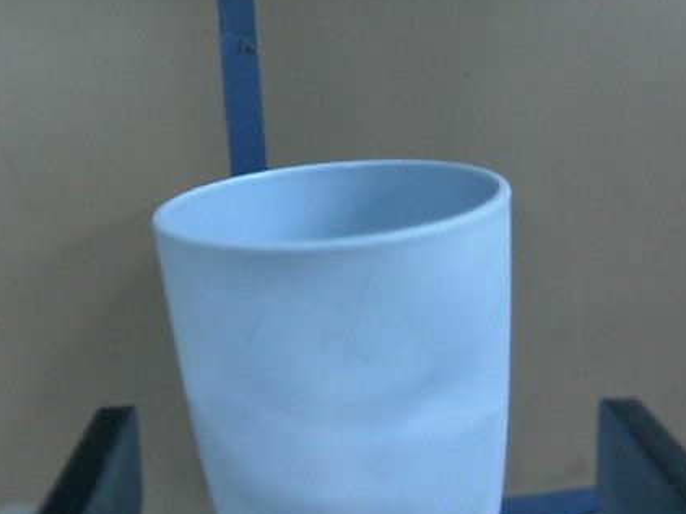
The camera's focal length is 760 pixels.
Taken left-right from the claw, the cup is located 0.2 in to the left.
